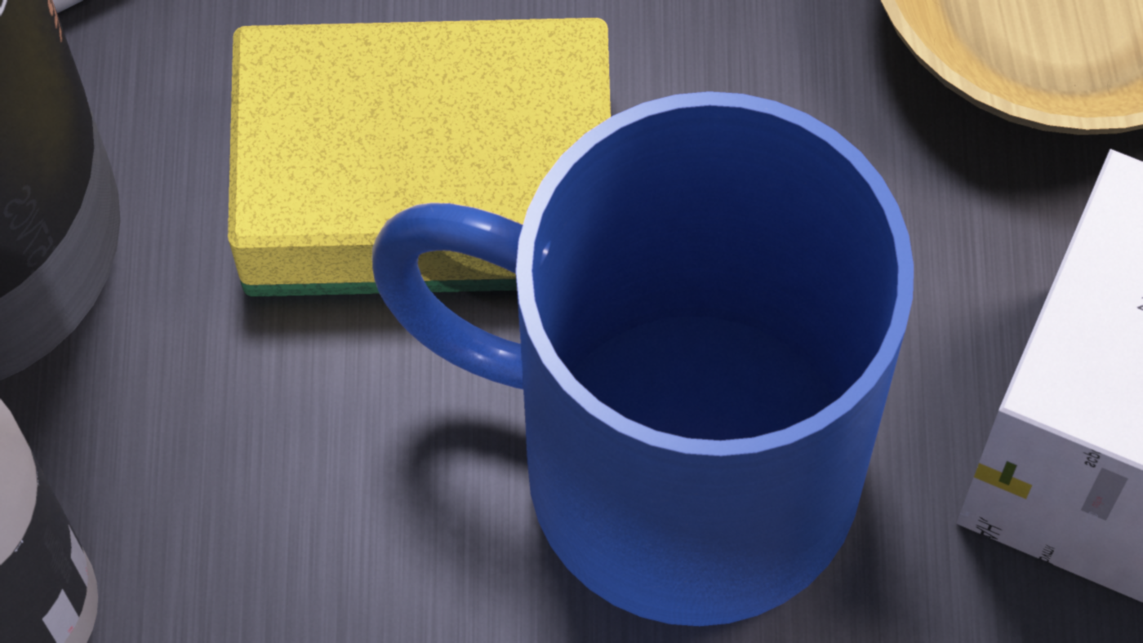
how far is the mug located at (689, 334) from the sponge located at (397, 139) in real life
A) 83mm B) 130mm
A) 83mm
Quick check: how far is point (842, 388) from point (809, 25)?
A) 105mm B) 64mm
A) 105mm
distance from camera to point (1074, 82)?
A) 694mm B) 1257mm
A) 694mm
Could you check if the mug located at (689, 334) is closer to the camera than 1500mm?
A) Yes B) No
A) Yes
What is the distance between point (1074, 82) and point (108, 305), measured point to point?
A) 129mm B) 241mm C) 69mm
B) 241mm
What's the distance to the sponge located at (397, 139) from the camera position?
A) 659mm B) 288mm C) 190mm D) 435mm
A) 659mm
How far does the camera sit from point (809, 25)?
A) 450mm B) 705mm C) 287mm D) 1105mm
B) 705mm
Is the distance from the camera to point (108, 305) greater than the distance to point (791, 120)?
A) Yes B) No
A) Yes
